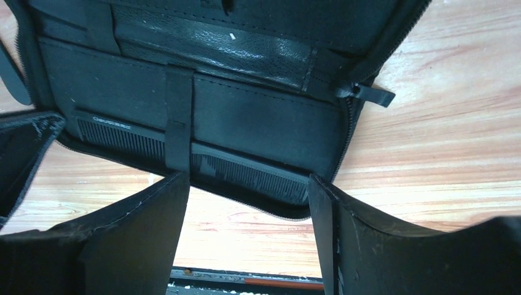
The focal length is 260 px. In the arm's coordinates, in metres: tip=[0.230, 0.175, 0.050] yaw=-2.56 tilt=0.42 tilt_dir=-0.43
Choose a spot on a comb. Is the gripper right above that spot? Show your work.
Comb: pixel (246, 175)
Going straight down, the gripper lands at: (259, 151)
Error right in the image ~ -0.010 m
Error up in the image ~ -0.020 m
Image right, in the arm's axes = (cos(yaw), sin(yaw)) = (cos(-2.56), sin(-2.56)) = (-0.836, -0.549)
Image up, in the arm's axes = (-sin(yaw), cos(yaw)) = (0.549, -0.836)
Move = error right * image right + error up * image up = -0.010 * (-0.836, -0.549) + (-0.020) * (0.549, -0.836) = (-0.003, 0.022) m
Target = tip + move = (0.230, 0.175) + (-0.003, 0.022) = (0.227, 0.197) m
Distance to move = sqrt((-0.003)**2 + 0.022**2) = 0.022 m
Lined up (within 0.02 m)? 0.022 >= 0.02, so no
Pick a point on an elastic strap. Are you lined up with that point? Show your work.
Elastic strap: pixel (178, 110)
Going straight down, the gripper lands at: (259, 151)
Error right in the image ~ -0.053 m
Error up in the image ~ 0.025 m
Image right, in the arm's axes = (cos(yaw), sin(yaw)) = (cos(-2.56), sin(-2.56)) = (-0.836, -0.549)
Image up, in the arm's axes = (-sin(yaw), cos(yaw)) = (0.549, -0.836)
Move = error right * image right + error up * image up = -0.053 * (-0.836, -0.549) + 0.025 * (0.549, -0.836) = (0.058, 0.008) m
Target = tip + move = (0.230, 0.175) + (0.058, 0.008) = (0.288, 0.183) m
Distance to move = sqrt(0.058**2 + 0.008**2) = 0.059 m
Lined up (within 0.02 m)? 0.059 >= 0.02, so no
